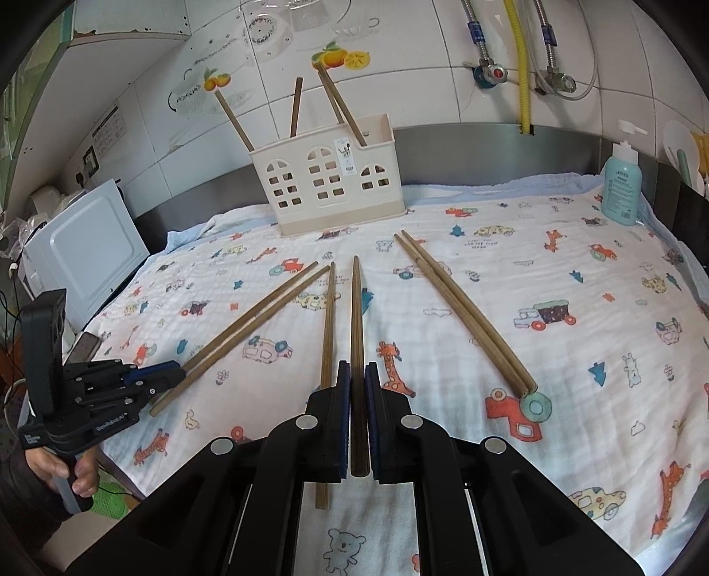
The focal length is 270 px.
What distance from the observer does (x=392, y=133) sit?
317mm

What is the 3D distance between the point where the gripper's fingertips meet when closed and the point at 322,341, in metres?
0.089

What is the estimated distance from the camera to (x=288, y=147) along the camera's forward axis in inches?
11.91

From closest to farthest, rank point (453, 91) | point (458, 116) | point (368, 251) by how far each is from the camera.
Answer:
1. point (368, 251)
2. point (453, 91)
3. point (458, 116)

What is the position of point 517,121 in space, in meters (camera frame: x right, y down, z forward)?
(0.294, -0.323, 0.342)

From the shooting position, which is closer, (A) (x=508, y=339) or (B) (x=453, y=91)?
(A) (x=508, y=339)

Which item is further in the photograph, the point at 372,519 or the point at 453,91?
the point at 453,91

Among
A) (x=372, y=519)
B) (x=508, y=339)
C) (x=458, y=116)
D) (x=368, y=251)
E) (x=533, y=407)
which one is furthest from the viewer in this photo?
(x=458, y=116)

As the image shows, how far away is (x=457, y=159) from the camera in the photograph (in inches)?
15.71

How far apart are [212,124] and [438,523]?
2.086 feet

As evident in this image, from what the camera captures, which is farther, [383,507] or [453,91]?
[453,91]

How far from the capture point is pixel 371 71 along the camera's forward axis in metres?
0.338

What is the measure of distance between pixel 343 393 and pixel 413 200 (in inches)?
14.64

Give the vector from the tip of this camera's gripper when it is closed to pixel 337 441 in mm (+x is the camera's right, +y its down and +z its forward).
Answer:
(-6, 5, -55)

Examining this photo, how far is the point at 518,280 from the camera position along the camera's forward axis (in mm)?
212

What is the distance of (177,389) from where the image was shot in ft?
0.665

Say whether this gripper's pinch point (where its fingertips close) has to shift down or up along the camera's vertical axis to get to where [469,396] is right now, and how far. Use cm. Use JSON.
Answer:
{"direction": "down", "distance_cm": 2.1}

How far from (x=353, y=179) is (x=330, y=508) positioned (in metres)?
0.347

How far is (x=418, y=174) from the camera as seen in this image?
16.86 inches

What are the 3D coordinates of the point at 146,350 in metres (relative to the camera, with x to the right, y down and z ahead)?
(-0.257, 0.060, 0.262)

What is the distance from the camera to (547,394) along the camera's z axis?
13.0 centimetres

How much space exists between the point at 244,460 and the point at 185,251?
557 mm

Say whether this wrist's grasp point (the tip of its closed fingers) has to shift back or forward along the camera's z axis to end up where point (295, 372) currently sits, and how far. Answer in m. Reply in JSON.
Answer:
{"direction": "forward", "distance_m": 0.066}

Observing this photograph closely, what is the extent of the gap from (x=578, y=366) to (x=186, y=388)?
0.312 meters

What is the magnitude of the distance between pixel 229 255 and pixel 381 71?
40.4cm

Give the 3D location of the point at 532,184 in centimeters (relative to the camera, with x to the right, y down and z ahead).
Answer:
(31.3, -20.4, 37.1)

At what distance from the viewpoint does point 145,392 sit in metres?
0.170
